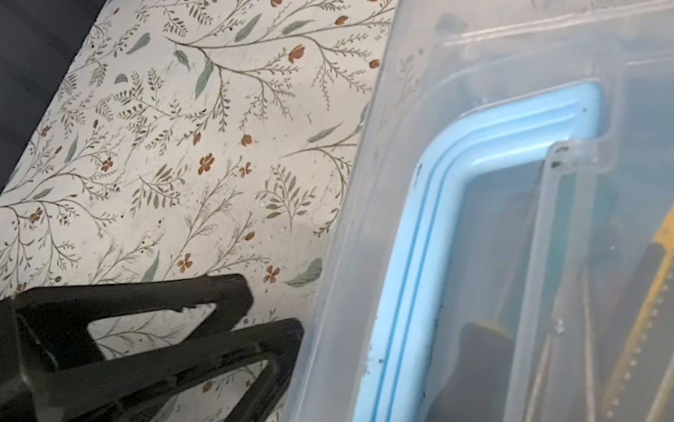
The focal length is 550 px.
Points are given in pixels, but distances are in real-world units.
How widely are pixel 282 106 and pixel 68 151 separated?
0.260 metres

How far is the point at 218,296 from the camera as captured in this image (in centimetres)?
23.0

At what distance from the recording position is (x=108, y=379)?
153mm

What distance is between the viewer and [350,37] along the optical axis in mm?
424

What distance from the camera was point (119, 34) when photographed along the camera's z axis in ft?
2.068

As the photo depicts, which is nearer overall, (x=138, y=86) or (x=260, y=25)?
(x=260, y=25)

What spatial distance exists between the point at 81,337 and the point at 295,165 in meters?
0.205

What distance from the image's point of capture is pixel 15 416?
15.7 cm

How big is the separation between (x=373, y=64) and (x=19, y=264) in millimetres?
363

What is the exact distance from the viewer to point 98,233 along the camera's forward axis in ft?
1.590

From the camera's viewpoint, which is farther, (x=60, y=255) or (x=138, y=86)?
(x=138, y=86)

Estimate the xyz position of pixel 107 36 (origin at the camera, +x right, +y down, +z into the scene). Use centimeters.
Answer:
(-23.2, -16.4, 64.3)

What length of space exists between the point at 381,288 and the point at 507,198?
0.144 ft

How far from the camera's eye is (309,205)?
1.203 feet

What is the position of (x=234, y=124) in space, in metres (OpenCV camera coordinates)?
(-0.075, -0.059, 0.451)

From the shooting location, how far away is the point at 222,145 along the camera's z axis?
449 millimetres

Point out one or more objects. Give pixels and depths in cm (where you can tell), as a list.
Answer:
- blue handle (399, 410): 13.5 cm
- yellow-black utility knife (640, 305)
- black-handled screwdriver (460, 393)

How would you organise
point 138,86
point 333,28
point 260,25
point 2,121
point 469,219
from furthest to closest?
point 2,121 → point 138,86 → point 260,25 → point 333,28 → point 469,219
